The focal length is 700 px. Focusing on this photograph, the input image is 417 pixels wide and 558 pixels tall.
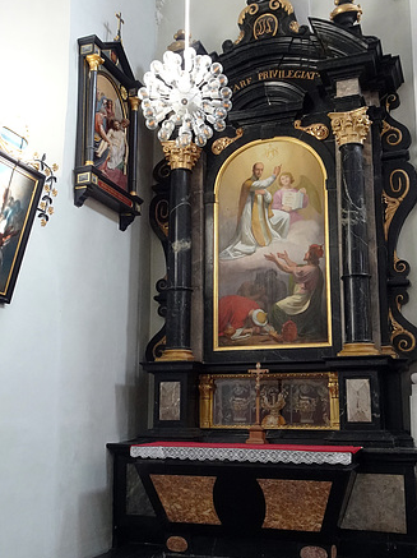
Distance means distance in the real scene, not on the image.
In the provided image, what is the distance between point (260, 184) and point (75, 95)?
1770 millimetres

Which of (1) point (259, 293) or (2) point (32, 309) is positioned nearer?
(2) point (32, 309)

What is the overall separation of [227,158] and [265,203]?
58 cm

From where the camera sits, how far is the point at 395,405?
17.8ft

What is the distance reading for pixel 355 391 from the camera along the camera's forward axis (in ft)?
17.3

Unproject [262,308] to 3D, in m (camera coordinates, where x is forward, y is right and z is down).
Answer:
(5.95, 0.46, 0.25)

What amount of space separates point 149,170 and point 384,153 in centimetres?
219

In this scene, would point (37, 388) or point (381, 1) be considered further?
point (381, 1)

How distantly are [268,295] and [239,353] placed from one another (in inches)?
21.6

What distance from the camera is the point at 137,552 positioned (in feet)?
16.8

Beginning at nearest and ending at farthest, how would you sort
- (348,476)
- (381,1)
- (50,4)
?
(348,476) → (50,4) → (381,1)

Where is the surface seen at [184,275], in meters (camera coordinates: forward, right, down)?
(6.02, -0.21, -0.03)

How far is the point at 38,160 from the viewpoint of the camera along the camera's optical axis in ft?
15.9

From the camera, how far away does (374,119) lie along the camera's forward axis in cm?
599

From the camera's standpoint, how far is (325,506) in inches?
180

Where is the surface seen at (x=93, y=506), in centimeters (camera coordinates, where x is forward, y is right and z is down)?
(523, -86, 170)

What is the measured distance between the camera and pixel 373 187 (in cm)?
586

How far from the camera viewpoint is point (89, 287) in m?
5.45

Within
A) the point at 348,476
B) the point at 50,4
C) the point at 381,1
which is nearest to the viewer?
the point at 348,476

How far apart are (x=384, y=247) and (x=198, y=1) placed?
3.29m

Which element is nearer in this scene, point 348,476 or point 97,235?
point 348,476

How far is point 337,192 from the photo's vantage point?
231 inches

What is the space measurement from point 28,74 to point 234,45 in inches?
78.0
